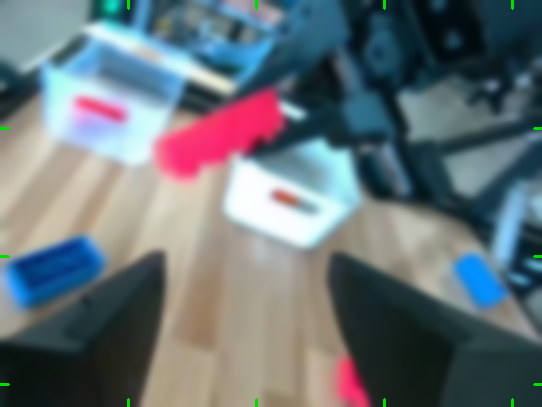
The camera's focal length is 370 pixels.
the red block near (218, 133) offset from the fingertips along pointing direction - 10.8 centimetres.
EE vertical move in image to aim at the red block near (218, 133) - Up.
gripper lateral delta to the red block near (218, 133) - Left 1.2 centimetres.
